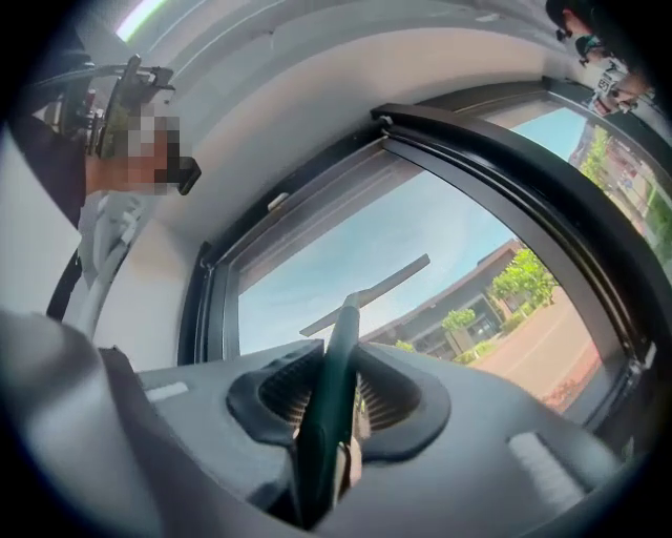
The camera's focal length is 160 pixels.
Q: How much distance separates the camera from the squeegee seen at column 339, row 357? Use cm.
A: Roughly 10.2 cm from the viewpoint.
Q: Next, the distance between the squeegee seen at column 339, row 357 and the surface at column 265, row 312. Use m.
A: approx 0.479 m
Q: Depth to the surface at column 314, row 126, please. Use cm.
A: 41.8 cm or so.
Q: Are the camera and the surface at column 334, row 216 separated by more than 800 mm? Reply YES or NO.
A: NO
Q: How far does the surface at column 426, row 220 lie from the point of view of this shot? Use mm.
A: Estimated at 337 mm.
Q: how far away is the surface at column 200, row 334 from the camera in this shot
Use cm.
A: It's about 35.7 cm away.
